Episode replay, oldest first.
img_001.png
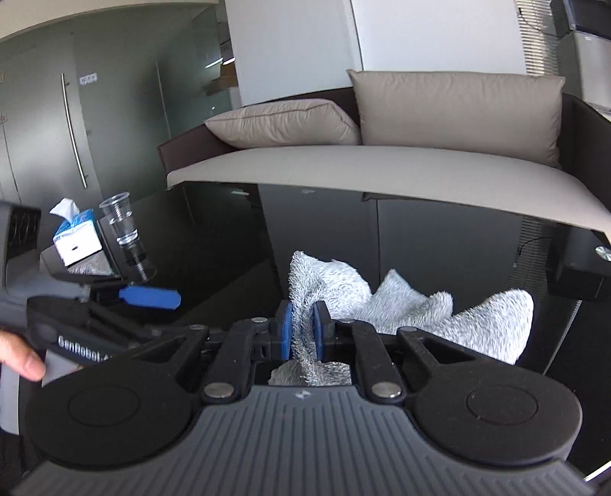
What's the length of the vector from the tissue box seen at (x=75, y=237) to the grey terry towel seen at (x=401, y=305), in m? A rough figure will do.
0.63 m
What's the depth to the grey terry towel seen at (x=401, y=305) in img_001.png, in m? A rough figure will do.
0.21 m
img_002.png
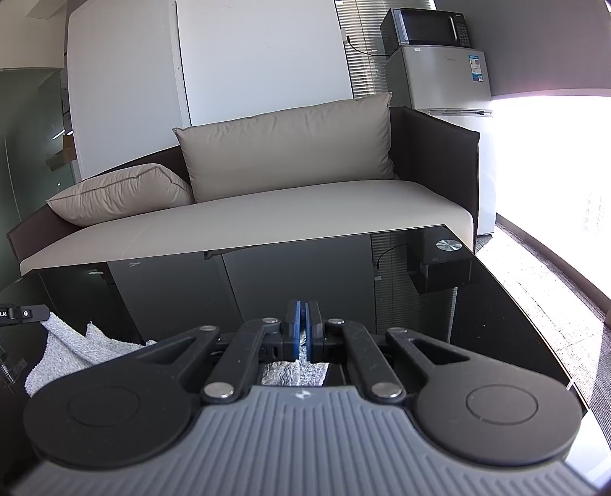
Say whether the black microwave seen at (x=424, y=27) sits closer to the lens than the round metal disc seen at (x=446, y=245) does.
no
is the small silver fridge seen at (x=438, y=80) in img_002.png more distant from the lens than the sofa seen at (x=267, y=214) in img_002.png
yes
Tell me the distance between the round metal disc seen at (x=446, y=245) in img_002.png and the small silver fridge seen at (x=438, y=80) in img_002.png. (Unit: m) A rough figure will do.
1.15 m
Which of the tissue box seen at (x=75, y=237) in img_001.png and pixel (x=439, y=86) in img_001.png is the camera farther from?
pixel (x=439, y=86) in img_001.png
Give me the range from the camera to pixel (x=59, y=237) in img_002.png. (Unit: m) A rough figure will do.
1.26 m
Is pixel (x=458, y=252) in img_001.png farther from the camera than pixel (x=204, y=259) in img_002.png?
no
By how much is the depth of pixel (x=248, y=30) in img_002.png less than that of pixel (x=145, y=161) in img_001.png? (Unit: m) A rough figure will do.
1.52 m
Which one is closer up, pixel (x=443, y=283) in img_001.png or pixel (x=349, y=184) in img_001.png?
pixel (x=443, y=283) in img_001.png
